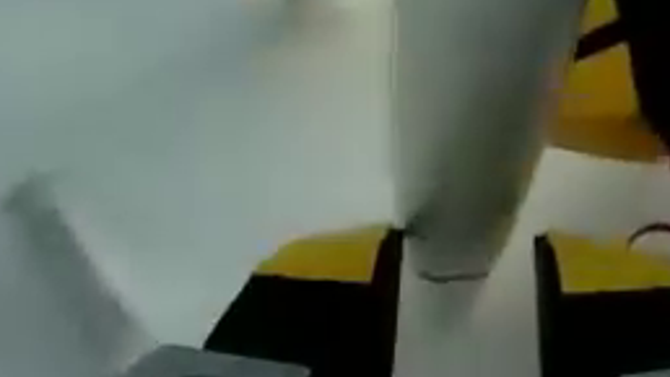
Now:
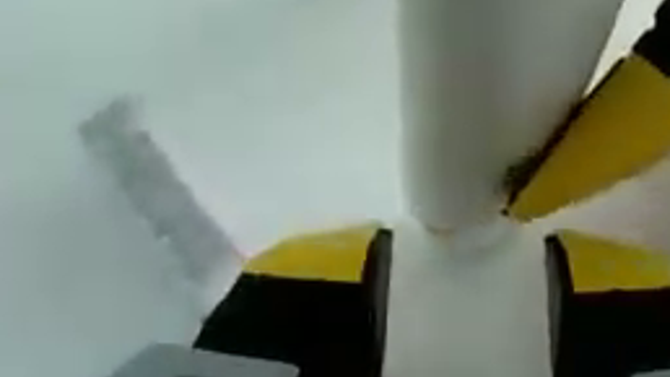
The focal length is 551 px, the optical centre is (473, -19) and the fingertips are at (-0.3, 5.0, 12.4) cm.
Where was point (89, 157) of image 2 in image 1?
[14, 228]
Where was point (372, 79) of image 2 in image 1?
[287, 145]
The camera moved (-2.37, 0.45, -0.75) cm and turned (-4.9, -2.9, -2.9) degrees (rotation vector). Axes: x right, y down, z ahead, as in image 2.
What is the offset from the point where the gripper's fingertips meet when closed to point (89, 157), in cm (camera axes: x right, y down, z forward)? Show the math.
Same point in image 1: (14, 228)
Lens distortion: too large to triangulate
Depth by eye ≈ 15.9 cm
Right of the camera ≈ -14.1 cm
Down from the camera ≈ 6.5 cm
From the fingertips = (right, down, depth) − fingertips = (-14.1, 6.5, 15.9) − (-0.3, 5.0, 12.4) = (-13.8, 1.5, 3.5) cm
Between the fingers? no
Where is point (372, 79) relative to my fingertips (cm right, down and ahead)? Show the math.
Same point in image 1: (287, 145)
Lens distortion: too large to triangulate
Depth by eye ≈ 20.6 cm
Right of the camera = (x − centre x) × depth ÷ focal length = (372 − 473) × 20.6 ÷ 551 = -3.8 cm
Down from the camera = (y − centre y) × depth ÷ focal length = (79 − (-19)) × 20.6 ÷ 551 = 3.7 cm
From the fingertips = (right, down, depth) − fingertips = (-3.8, 3.7, 20.6) − (-0.3, 5.0, 12.4) = (-3.5, -1.3, 8.2) cm
Between the fingers? no
